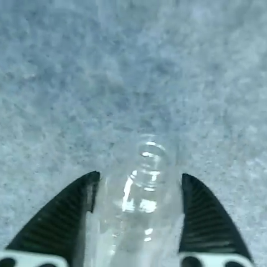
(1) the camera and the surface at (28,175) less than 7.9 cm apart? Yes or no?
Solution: No
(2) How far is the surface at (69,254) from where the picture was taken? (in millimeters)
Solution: Approx. 78 mm
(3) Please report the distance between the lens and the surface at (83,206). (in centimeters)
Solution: Approx. 9.8 cm
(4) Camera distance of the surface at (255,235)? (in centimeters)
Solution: Approx. 15.0 cm
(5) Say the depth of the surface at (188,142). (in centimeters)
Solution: Approx. 12.1 cm
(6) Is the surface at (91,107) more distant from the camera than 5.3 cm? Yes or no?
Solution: Yes
